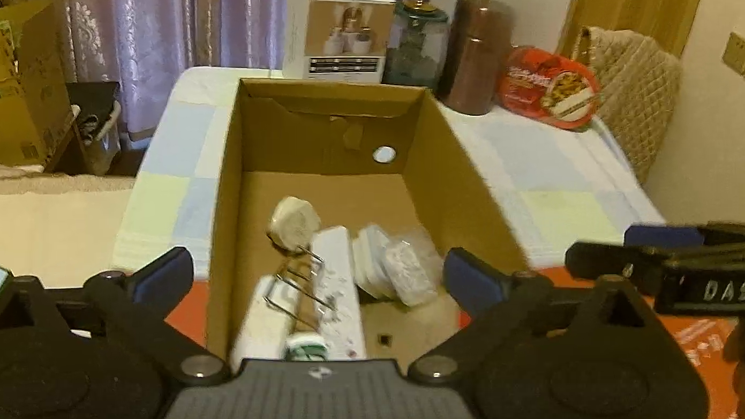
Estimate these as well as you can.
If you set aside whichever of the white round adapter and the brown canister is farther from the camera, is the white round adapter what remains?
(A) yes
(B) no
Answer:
(A) yes
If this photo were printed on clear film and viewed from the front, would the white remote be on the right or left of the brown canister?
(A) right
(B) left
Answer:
(B) left
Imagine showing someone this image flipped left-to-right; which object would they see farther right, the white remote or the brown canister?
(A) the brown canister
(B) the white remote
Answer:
(B) the white remote
